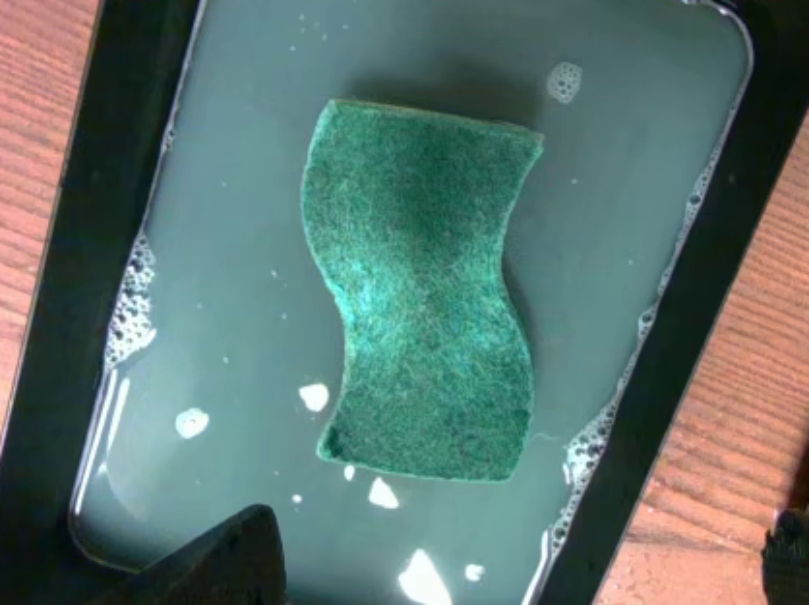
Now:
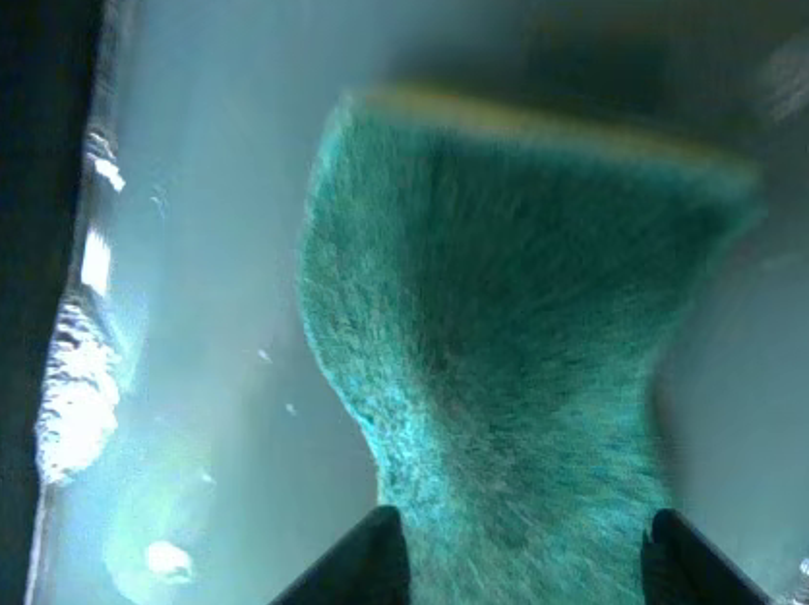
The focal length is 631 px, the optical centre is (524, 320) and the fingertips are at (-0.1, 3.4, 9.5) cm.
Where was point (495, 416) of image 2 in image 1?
[417, 264]
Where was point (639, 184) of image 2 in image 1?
[483, 136]
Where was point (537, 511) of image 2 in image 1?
[444, 327]
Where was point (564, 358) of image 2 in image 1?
[453, 230]
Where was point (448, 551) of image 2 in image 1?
[392, 363]
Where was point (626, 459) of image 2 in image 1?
[494, 302]
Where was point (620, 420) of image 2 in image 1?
[488, 277]
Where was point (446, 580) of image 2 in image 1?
[392, 383]
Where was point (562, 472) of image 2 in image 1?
[457, 305]
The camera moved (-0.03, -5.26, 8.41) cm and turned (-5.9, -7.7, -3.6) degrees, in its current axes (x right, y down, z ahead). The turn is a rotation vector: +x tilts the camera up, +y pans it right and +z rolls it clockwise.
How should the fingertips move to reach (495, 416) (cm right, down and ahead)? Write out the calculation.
Match in image 1: (417, 264)
Lens distortion: small
Without the rotation = (417, 264) rotated by (5.9, 7.7, 3.6) degrees = (508, 195)
Parallax in y = 195 - 416 = -221 px
Pixels from centre = 195 - 320 = -125 px
Depth = (focal length * move down - pixels from centre * move ahead) / parallax = (631 * (-5.26) - (-125) * 8.41) / (-221) = (-3319.06 - (-1051.25)) / (-221) = -2267.81 / (-221) = 10.3 cm
Right of the camera = (x - centre x) * depth / focal length = (495 - 524) * 10.3 / 631 = -0.5 cm
Down from the camera = (y - centre y) * depth / focal length = (416 - 320) * 10.3 / 631 = 1.6 cm
Offset = (right, down, depth) - fingertips = (-0.5, 1.6, 10.3) - (-0.1, 3.4, 9.5) = (-0.4, -1.8, 0.8) cm
Between the fingers? maybe
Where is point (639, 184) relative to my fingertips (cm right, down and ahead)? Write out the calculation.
Match in image 1: (483, 136)
Lens distortion: small
Without the rotation = (483, 136) rotated by (5.9, 7.7, 3.6) degrees = (582, 63)
Parallax in y = 63 - 184 = -121 px
Pixels from centre = 63 - 320 = -257 px
Depth = (focal length * move down - pixels from centre * move ahead) / parallax = (631 * (-5.26) - (-257) * 8.41) / (-121) = (-3319.06 - (-2161.37)) / (-121) = -1157.69 / (-121) = 9.6 cm
Right of the camera = (x - centre x) * depth / focal length = (639 - 524) * 9.6 / 631 = 1.7 cm
Down from the camera = (y - centre y) * depth / focal length = (184 - 320) * 9.6 / 631 = -2.1 cm
Offset = (right, down, depth) - fingertips = (1.7, -2.1, 9.6) - (-0.1, 3.4, 9.5) = (1.8, -5.5, 0.1) cm
Between the fingers? no
